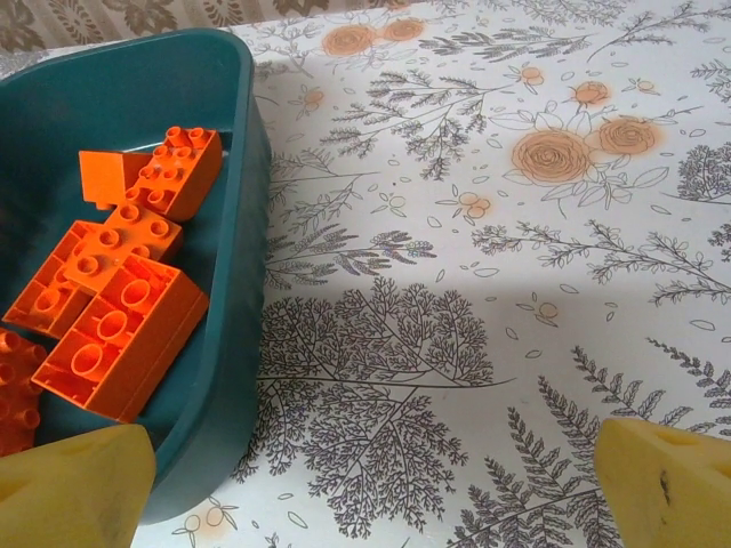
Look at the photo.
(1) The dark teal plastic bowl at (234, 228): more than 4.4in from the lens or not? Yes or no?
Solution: Yes
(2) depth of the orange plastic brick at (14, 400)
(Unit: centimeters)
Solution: The depth is 19.1cm.
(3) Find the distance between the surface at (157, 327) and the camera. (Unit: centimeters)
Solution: Maybe 18.6cm.
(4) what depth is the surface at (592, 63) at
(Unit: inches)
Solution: Its depth is about 10.6in.
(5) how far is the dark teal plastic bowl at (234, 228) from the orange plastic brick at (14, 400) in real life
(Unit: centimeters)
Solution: About 13.2cm.
